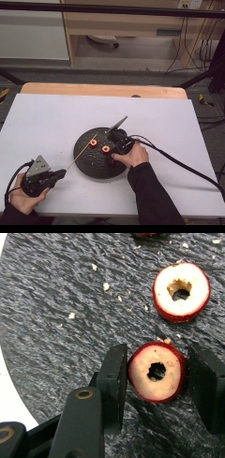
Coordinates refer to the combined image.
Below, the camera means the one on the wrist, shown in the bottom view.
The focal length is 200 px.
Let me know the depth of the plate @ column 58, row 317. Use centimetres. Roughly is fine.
~14cm
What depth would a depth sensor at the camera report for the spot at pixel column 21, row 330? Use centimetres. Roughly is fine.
~14cm
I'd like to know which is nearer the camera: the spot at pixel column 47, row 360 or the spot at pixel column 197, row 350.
The spot at pixel column 197, row 350
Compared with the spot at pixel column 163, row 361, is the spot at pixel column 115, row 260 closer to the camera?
Nope
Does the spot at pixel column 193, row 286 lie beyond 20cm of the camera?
Nope
